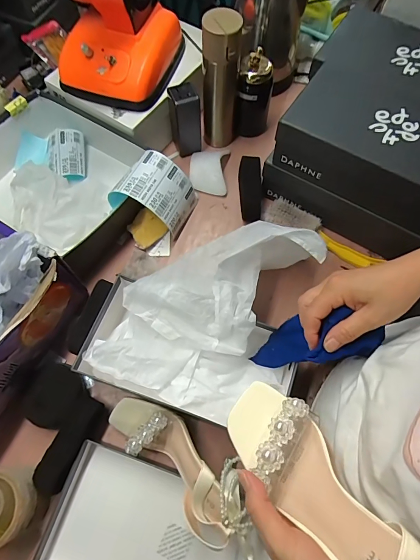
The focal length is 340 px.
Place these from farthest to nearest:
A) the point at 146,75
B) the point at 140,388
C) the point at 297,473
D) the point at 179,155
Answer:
the point at 179,155 → the point at 146,75 → the point at 140,388 → the point at 297,473

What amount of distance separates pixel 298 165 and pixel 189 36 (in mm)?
382

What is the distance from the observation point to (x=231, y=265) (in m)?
0.511

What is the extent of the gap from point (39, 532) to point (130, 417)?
0.197 metres

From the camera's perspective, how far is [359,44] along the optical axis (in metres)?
0.572

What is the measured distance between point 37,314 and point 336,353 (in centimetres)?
39.8

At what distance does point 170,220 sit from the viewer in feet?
2.006

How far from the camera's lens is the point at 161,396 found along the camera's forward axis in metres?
0.490

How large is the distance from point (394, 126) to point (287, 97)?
371 mm

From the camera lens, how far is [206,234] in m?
0.657

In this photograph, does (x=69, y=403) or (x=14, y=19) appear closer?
(x=69, y=403)

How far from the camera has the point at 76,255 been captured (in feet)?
2.056

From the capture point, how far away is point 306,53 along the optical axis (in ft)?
2.688

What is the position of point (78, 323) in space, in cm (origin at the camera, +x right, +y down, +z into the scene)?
(-23.0, 7.6, 60.0)

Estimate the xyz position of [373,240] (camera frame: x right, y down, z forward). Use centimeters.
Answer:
(28.9, -6.9, 60.8)

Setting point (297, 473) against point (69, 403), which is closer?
point (297, 473)

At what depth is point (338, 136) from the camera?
498mm

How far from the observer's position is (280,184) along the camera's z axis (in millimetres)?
628

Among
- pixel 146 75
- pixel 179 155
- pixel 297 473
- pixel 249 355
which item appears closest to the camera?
pixel 297 473

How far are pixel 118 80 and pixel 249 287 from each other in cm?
42.3

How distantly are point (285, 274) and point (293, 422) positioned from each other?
33.5 centimetres

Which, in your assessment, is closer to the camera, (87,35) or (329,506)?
(329,506)

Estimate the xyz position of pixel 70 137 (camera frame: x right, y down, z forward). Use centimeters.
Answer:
(-27.8, -28.3, 68.5)
